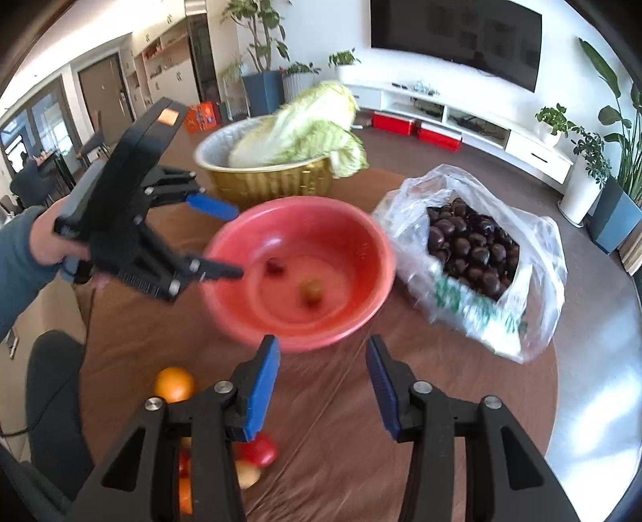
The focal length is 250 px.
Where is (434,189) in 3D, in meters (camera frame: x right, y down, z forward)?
(0.147, -0.117, 0.284)

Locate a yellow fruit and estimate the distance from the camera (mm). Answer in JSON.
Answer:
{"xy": [310, 290], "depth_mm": 263}

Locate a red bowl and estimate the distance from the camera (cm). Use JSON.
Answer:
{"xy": [361, 225], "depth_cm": 27.1}

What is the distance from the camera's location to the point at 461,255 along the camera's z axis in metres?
0.271

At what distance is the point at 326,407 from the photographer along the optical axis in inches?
8.04

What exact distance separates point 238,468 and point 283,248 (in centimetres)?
25.6

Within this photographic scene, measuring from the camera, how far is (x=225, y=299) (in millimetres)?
228

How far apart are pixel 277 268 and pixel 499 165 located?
7.064 ft

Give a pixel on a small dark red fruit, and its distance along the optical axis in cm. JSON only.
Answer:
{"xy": [275, 266], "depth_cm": 29.0}

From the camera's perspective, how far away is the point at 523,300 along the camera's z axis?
0.744 feet

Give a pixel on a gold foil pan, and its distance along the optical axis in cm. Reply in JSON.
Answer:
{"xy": [277, 181], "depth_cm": 30.9}

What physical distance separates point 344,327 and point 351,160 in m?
0.216

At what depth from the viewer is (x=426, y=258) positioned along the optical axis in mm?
221

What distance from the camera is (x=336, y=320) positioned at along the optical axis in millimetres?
234

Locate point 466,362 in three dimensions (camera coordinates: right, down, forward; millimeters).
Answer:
(155, 89, 220)

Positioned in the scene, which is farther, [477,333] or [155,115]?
[477,333]

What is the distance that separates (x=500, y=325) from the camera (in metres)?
0.204

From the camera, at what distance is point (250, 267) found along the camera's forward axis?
292 mm

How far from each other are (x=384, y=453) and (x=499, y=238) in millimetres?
309

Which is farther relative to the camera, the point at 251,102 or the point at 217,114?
the point at 217,114

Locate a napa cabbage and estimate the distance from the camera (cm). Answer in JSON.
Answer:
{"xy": [305, 125], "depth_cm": 26.9}

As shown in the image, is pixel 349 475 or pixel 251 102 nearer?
pixel 349 475
